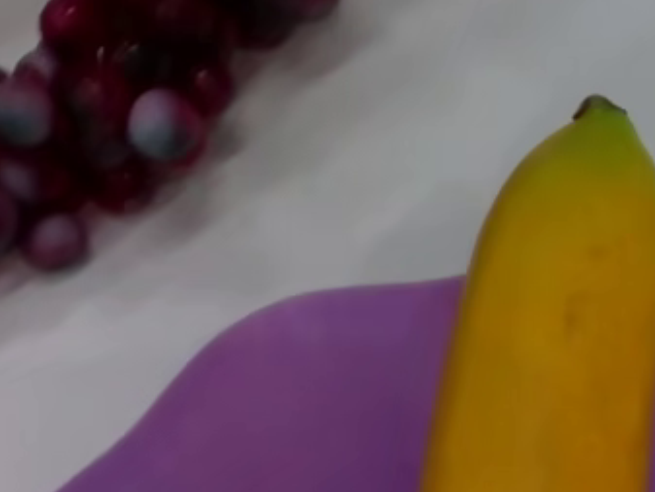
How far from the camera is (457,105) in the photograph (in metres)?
0.344

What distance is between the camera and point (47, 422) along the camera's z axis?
301 mm

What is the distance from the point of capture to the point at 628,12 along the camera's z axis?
35.8 cm

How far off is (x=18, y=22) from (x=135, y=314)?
0.125 m

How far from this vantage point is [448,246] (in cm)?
31.8

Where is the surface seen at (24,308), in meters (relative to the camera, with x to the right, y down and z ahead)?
(-0.083, 0.017, 0.321)

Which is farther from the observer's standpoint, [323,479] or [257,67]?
[257,67]

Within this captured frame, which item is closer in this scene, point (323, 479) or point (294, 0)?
point (323, 479)

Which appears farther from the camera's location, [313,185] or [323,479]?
[313,185]

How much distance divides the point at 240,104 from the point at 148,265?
60 mm

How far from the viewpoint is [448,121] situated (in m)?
0.341

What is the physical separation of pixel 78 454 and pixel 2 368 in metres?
0.034

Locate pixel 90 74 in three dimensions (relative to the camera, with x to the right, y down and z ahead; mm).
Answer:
(-60, -43, 295)

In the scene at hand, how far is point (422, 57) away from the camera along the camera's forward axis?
0.356m

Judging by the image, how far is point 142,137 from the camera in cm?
29.3

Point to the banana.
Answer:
[539,386]

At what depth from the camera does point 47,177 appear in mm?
307

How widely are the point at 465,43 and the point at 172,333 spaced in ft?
0.417
